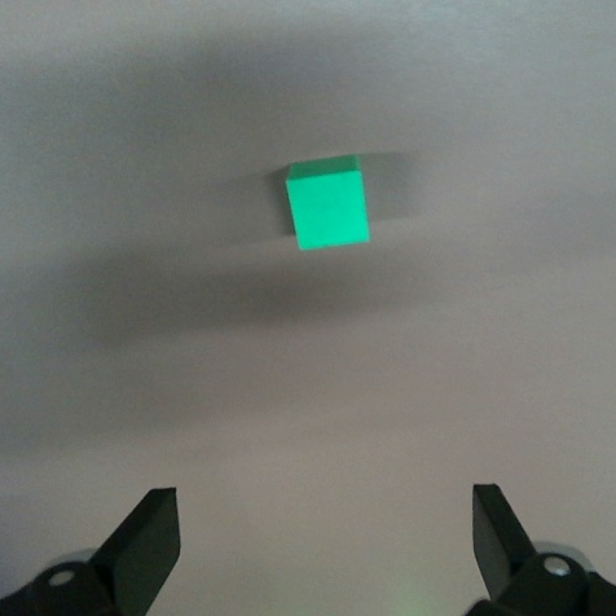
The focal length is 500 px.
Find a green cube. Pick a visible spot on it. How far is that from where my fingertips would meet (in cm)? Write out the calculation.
Where the fingertips would meet: pixel (326, 494), depth: about 16.4 cm
Green cube: pixel (325, 190), depth: about 23.4 cm
Ahead = object depth - fingertip depth = 23.4 - 16.4 = 7.0 cm
Right of the fingertips: about -0.5 cm
Down from the fingertips: about -11.7 cm
Distance = sqrt(ahead^2 + right^2 + down^2) = sqrt(7.0^2 + (-0.5)^2 + (-11.7)^2) = 13.6 cm
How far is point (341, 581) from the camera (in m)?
0.438
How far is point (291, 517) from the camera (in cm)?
39.4
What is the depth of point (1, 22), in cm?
22.4
